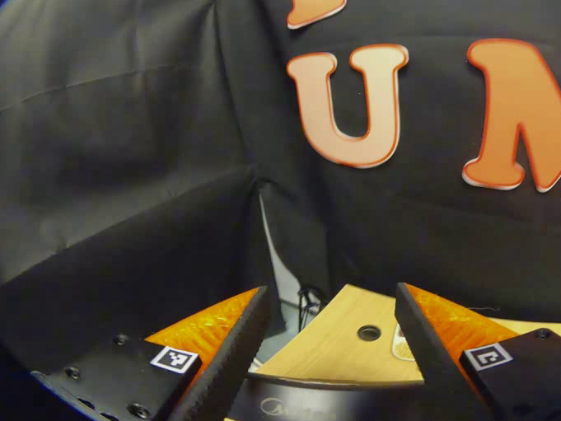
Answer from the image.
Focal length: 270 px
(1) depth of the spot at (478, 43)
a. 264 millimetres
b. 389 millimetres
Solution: a
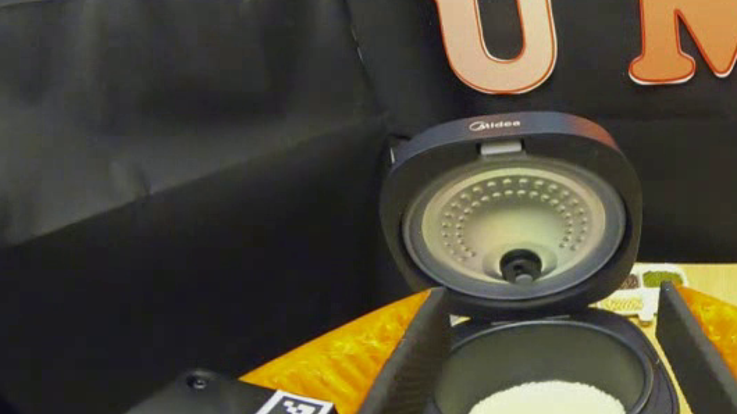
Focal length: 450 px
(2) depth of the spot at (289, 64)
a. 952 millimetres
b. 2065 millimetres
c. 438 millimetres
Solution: a
